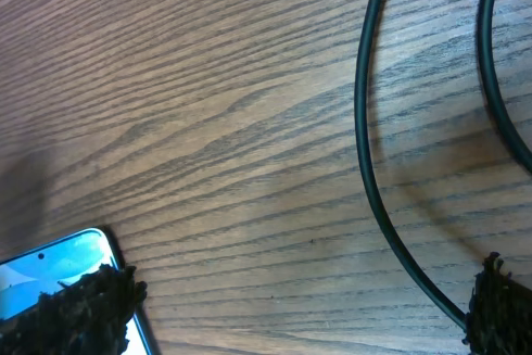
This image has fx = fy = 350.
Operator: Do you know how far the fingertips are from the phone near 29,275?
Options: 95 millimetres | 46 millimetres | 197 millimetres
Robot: 197 millimetres
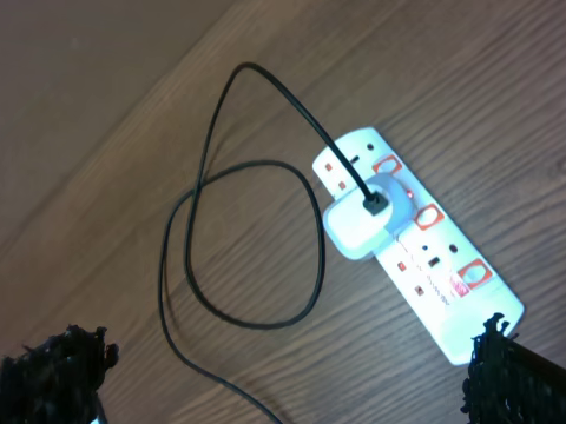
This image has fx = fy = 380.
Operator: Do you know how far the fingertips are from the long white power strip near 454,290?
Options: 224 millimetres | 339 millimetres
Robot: 224 millimetres
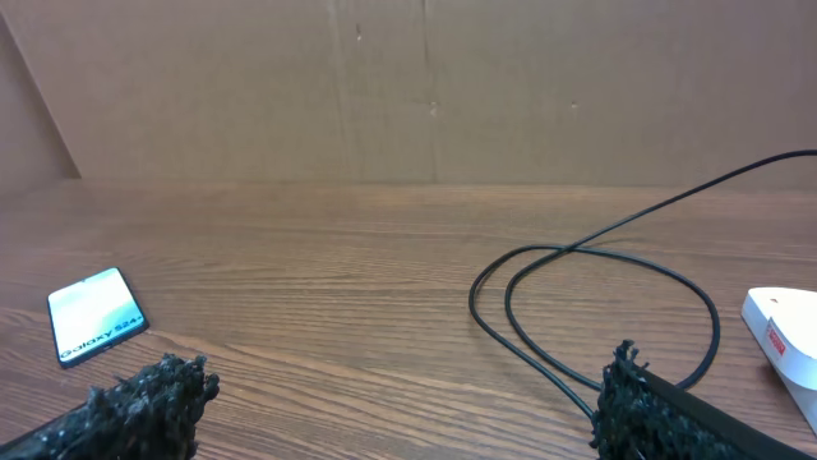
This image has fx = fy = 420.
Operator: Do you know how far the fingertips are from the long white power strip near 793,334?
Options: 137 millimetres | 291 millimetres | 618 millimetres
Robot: 291 millimetres
